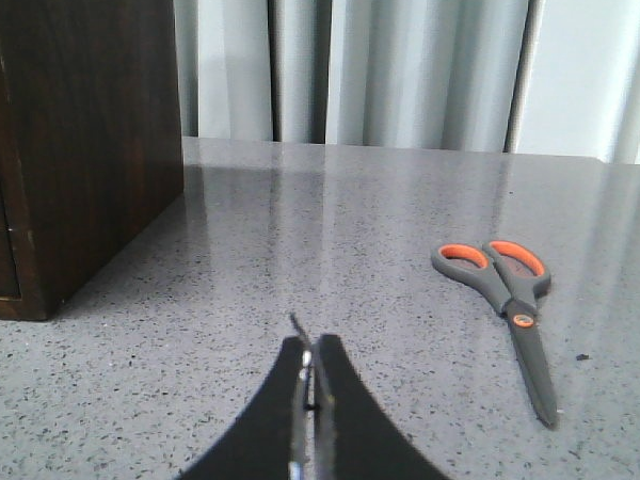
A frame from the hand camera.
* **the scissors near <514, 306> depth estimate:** 12.9 inches
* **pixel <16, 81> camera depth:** 10.0 inches
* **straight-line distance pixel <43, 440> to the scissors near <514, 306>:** 10.4 inches
